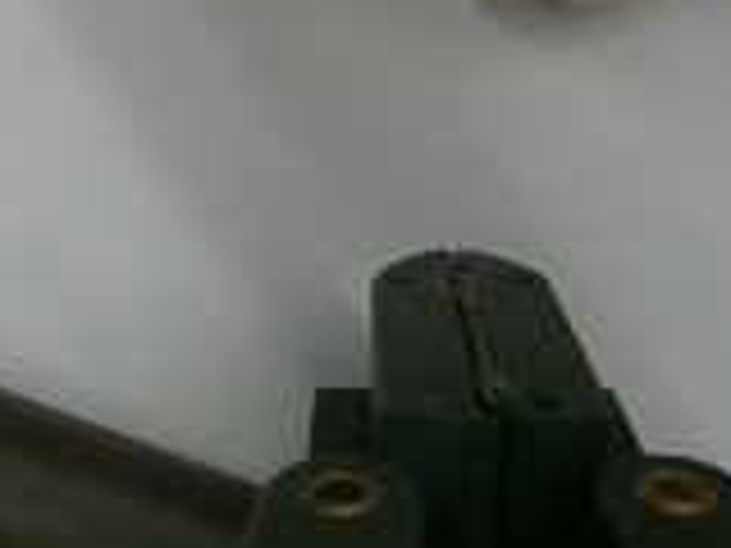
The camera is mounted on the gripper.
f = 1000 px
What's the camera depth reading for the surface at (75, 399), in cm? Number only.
10.9
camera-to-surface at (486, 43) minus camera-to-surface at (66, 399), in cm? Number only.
2.4
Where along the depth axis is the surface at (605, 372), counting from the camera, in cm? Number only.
12.2
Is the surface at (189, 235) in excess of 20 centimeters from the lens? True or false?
False
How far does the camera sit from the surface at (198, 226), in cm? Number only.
11.7
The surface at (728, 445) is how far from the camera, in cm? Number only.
12.2
